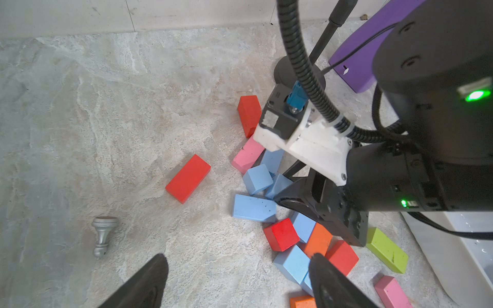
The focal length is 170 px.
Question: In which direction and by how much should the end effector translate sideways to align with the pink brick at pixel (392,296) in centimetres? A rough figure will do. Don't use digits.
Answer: right: twenty-one centimetres

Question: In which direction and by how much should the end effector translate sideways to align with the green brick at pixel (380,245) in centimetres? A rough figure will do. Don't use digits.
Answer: right: twenty-one centimetres

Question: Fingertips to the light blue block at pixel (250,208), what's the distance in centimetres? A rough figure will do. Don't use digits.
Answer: thirteen centimetres

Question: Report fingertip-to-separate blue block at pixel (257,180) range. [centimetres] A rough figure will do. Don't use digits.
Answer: fourteen centimetres

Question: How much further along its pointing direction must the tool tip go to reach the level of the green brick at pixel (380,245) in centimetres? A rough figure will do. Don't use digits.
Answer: eleven centimetres

